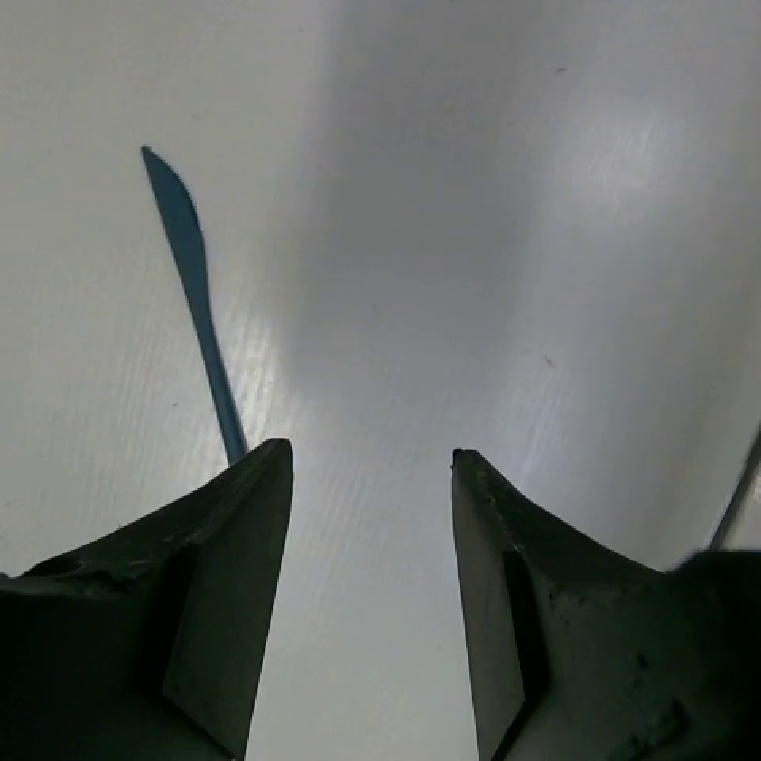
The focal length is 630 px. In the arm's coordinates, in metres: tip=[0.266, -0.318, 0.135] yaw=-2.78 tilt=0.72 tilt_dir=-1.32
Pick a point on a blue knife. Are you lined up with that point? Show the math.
Blue knife: at (176, 206)
Spot straight below the gripper: (354, 378)
Error right in the image ≈ -0.070 m
Error up in the image ≈ 0.070 m
Image right, in the arm's axes = (cos(yaw), sin(yaw)) = (cos(-2.78), sin(-2.78)) = (-0.935, -0.354)
Image up, in the arm's axes = (-sin(yaw), cos(yaw)) = (0.354, -0.935)
Move = error right × image right + error up × image up = -0.070 × (-0.935, -0.354) + 0.070 × (0.354, -0.935) = (0.090, -0.041) m
Goal = tip + move = (0.266, -0.318) + (0.090, -0.041) = (0.356, -0.359) m
Length of the move = √(0.090² + (-0.041)²) = 0.099 m
Lined up (within 0.02 m)? 0.099 ≥ 0.02, so no
